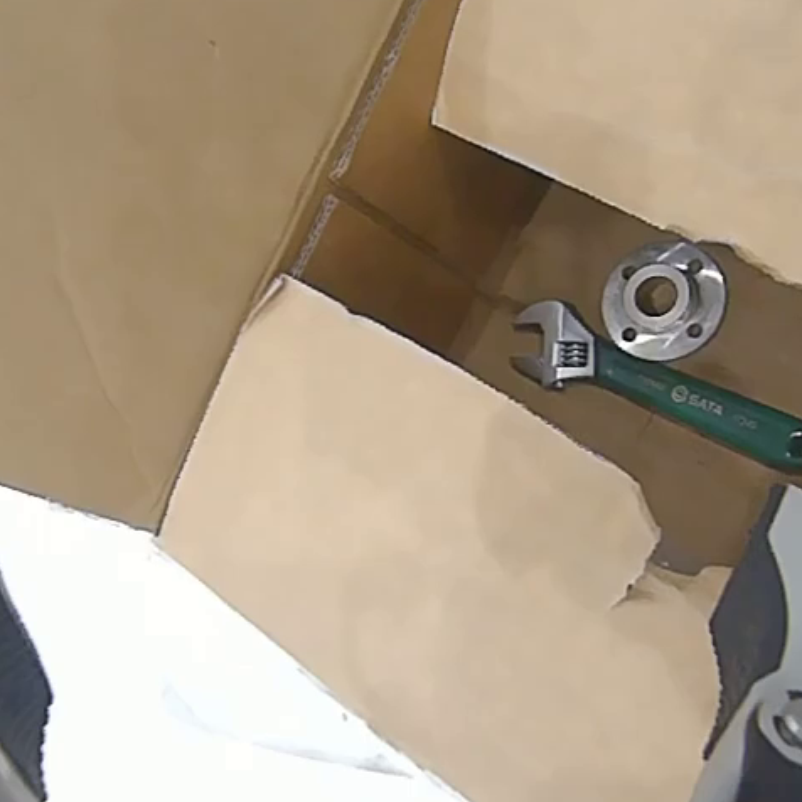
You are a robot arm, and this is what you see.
Input: Camera-wise, the green handle near (743,425) or the box near (361,29), which is closer?
Output: The box
Input: The round metal flange near (661,307) — how wide is it in reality, in centimeters?
Output: ~5.7 cm
Input: I want to know how far the round metal flange near (661,307) is from the camera. Measure in centimeters.
Output: ~38.5 cm
